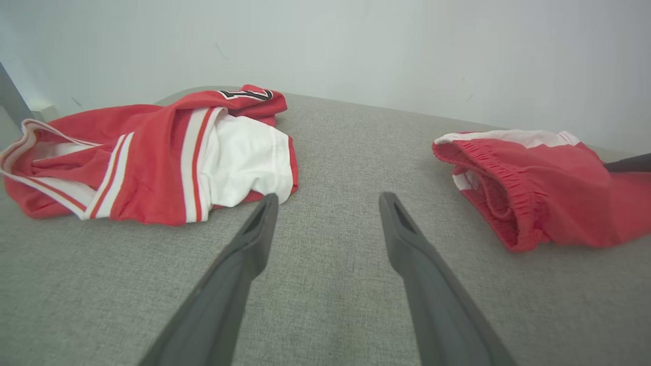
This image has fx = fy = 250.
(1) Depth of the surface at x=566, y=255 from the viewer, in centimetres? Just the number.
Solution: 19.9
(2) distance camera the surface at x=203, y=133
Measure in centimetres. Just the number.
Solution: 20.1
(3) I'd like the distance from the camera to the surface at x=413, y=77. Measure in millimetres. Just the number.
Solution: 539
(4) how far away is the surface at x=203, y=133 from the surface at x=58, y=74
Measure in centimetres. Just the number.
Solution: 79.6
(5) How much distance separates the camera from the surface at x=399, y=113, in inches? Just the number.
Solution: 15.5
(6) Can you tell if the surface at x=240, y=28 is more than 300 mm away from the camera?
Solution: yep
